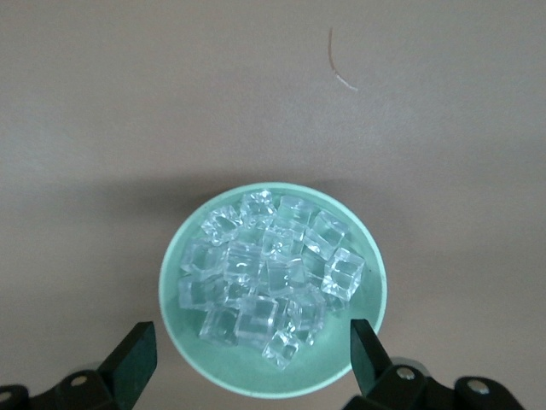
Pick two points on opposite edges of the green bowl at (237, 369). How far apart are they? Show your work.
True size ≈ 13.5 cm
Edge pixels: (207, 377), (336, 200)
Size in the image = √((336 - 207)² + (377 - 200)²) = 219 px
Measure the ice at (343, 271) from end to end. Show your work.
True size ≈ 3.0 cm
Edge pixels: (334, 295), (350, 253)
Size in the image = √((350 - 334)² + (295 - 253)²) = 45 px
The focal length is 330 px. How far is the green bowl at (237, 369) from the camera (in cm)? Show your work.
Depth = focal length × true size / size in the image = 330 × 13.5 / 219 = 20.3 cm
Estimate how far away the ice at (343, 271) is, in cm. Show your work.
Depth = focal length × true size / size in the image = 330 × 3.0 / 45 = 22.0 cm
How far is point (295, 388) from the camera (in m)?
0.21
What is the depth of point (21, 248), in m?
0.24
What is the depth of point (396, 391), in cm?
9.6
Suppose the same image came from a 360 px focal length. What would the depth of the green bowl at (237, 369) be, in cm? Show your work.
Depth = focal length × true size / size in the image = 360 × 13.5 / 219 = 22.2 cm
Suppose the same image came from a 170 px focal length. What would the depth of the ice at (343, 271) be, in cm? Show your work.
Depth = focal length × true size / size in the image = 170 × 3.0 / 45 = 11.3 cm
